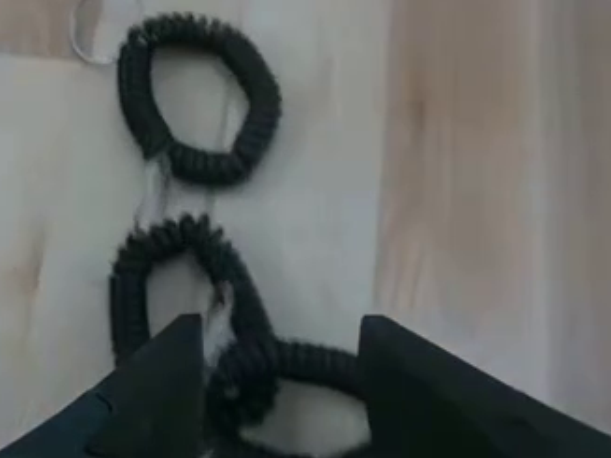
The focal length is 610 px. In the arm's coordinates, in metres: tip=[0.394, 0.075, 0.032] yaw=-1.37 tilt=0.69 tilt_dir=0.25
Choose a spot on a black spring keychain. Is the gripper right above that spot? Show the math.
Black spring keychain: at (262, 359)
Spot straight below the gripper: (276, 358)
Error right in the picture ~ -0.003 m
Error up in the picture ~ 0.000 m
Picture right, in the arm's axes = (cos(yaw), sin(yaw)) = (cos(-1.37), sin(-1.37)) = (0.199, -0.980)
Picture up, in the arm's axes = (-sin(yaw), cos(yaw)) = (0.980, 0.199)
Move = error right * picture right + error up * picture up = -0.003 * (0.199, -0.980) + 0.000 * (0.980, 0.199) = (-0.001, 0.003) m
New position = tip + move = (0.394, 0.075) + (-0.001, 0.003) = (0.393, 0.078) m
Distance to move = sqrt((-0.001)**2 + 0.003**2) = 0.003 m
Lined up (within 0.02 m)? 0.003 < 0.02, so yes
